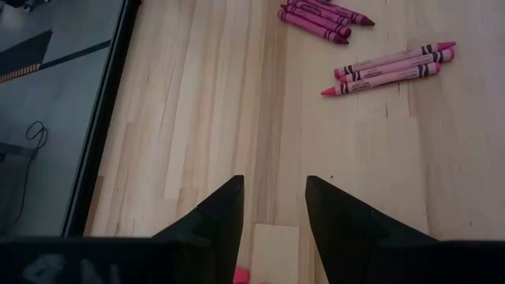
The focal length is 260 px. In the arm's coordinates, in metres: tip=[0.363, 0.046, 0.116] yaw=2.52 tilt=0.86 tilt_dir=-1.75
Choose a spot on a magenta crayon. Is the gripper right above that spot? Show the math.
Magenta crayon: at (428, 69)
Spot straight below the gripper: (331, 219)
Gap right in the picture ≈ 0.090 m
Gap up in the picture ≈ 0.108 m
Picture right, in the arm's axes = (cos(yaw), sin(yaw)) = (cos(2.52), sin(2.52)) = (-0.813, 0.582)
Picture up, in the arm's axes = (-sin(yaw), cos(yaw)) = (-0.582, -0.813)
Move = gap right × picture right + gap up × picture up = 0.090 × (-0.813, 0.582) + 0.108 × (-0.582, -0.813) = (-0.136, -0.035) m
New position = tip + move = (0.363, 0.046) + (-0.136, -0.035) = (0.227, 0.011) m
Distance to move = √((-0.136)² + (-0.035)²) = 0.140 m
Lined up (within 0.02 m)? 0.140 ≥ 0.02, so no
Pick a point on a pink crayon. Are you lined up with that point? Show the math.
Pink crayon: at (443, 56)
Spot straight below the gripper: (331, 219)
Gap right in the picture ≈ 0.102 m
Gap up in the picture ≈ 0.116 m
Picture right, in the arm's axes = (cos(yaw), sin(yaw)) = (cos(2.52), sin(2.52)) = (-0.813, 0.582)
Picture up, in the arm's axes = (-sin(yaw), cos(yaw)) = (-0.582, -0.813)
Move = gap right × picture right + gap up × picture up = 0.102 × (-0.813, 0.582) + 0.116 × (-0.582, -0.813) = (-0.150, -0.035) m
New position = tip + move = (0.363, 0.046) + (-0.150, -0.035) = (0.213, 0.011) m
Distance to move = √((-0.150)² + (-0.035)²) = 0.154 m
Lined up (within 0.02 m)? 0.154 ≥ 0.02, so no
